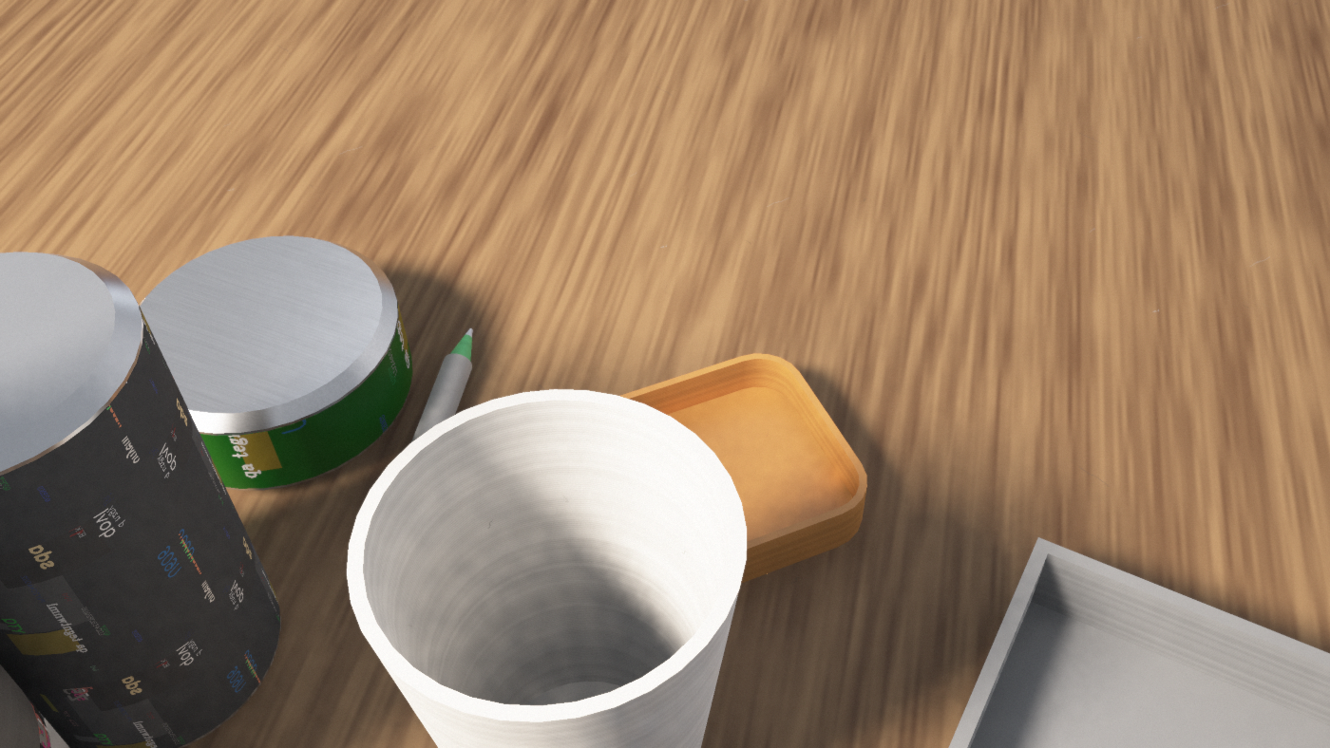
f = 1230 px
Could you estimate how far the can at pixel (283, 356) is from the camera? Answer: 366 millimetres
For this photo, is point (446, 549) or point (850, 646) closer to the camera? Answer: point (446, 549)
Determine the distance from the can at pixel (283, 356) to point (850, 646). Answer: 185 millimetres
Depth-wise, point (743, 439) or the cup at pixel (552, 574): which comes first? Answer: the cup at pixel (552, 574)
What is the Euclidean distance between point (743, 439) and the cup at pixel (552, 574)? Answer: 103 millimetres
